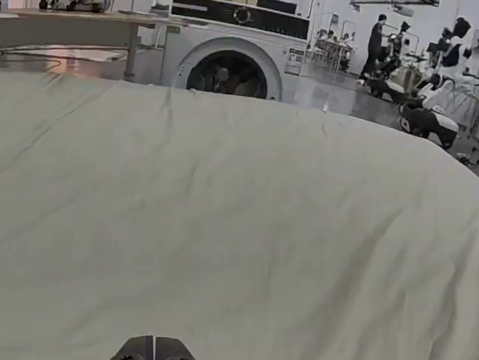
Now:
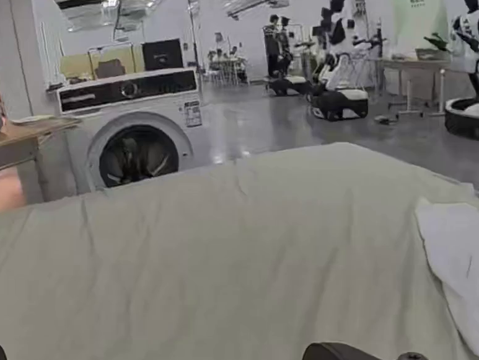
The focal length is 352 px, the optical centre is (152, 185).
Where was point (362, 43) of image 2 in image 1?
[471, 77]
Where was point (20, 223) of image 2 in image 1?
[101, 89]
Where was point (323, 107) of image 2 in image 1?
[412, 122]
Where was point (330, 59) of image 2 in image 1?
[435, 79]
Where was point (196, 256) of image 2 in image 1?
[270, 161]
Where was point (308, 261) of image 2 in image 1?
[375, 204]
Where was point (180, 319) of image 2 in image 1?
[241, 200]
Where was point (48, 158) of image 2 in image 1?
[141, 54]
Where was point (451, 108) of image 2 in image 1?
out of view
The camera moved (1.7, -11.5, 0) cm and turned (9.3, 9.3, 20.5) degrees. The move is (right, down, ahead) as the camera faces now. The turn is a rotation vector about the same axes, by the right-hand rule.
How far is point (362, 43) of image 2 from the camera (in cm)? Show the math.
Same point in image 1: (471, 77)
Lens distortion: too large to triangulate
Estimated depth ≈ 365.8 cm
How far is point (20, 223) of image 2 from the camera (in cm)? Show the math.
Same point in image 1: (101, 89)
Lens distortion: too large to triangulate
Estimated depth ≈ 82.6 cm
